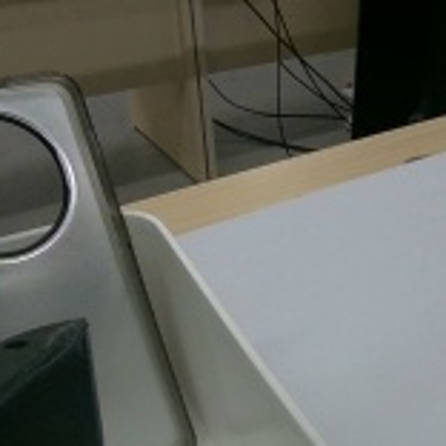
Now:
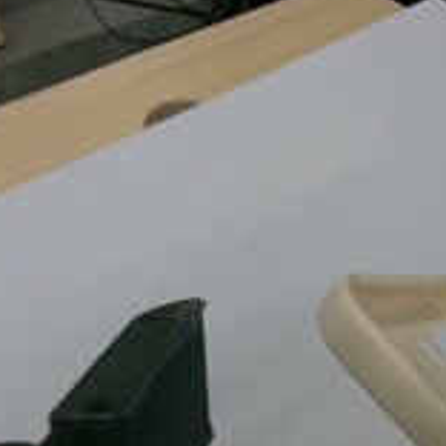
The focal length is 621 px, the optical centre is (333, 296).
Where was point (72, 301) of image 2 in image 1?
[382, 241]
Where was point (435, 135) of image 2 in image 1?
out of view
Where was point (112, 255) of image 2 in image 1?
[404, 221]
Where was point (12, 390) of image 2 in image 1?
[354, 278]
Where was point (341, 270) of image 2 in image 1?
out of view
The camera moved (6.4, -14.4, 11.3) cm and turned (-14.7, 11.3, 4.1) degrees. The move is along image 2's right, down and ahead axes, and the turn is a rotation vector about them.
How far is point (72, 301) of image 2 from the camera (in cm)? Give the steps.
In image 1: (382, 241)
Lens distortion: small
Corrected for the turn = (382, 241) rotated by (14.7, -11.3, -4.1) degrees = (247, 73)
Disparity in y = 73 − 301 = -228 px
Pixels from centre = 73 − 296 = -223 px
Depth = (focal length × move down − pixels from centre × move ahead) ÷ disparity = (621 × (-14.4) − (-223) × 11.3) ÷ (-228) = (-8942.4 − (-2519.9)) ÷ (-228) = -6422.5 ÷ (-228) = 28.2 cm
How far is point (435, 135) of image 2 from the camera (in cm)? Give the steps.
In image 1: out of view, so can't triangulate
Depth ≈ 38.5 cm
